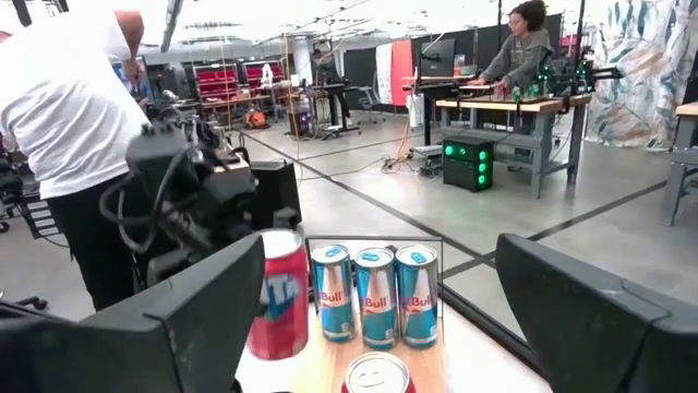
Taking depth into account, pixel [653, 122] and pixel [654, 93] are 0.31 meters apart.
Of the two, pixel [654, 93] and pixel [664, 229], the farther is pixel [654, 93].
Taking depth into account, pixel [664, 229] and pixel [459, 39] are 2.90 meters apart.
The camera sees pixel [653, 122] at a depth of 3.72 meters.
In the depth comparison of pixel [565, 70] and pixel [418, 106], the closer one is pixel [565, 70].
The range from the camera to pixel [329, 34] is 4.85 meters.
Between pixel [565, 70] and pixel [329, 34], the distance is 3.00 meters.
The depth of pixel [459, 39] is 4.23 meters.
